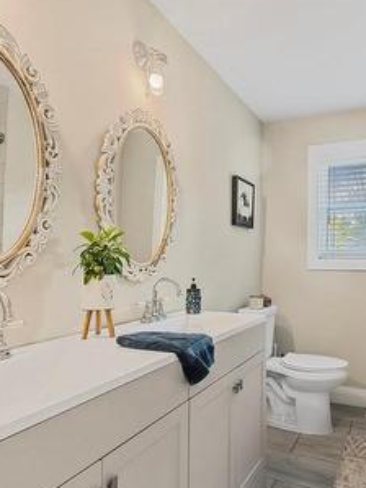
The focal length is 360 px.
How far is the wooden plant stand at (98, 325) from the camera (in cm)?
135.1
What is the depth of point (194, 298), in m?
1.985
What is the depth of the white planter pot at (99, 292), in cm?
132.5
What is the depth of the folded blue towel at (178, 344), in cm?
117.8
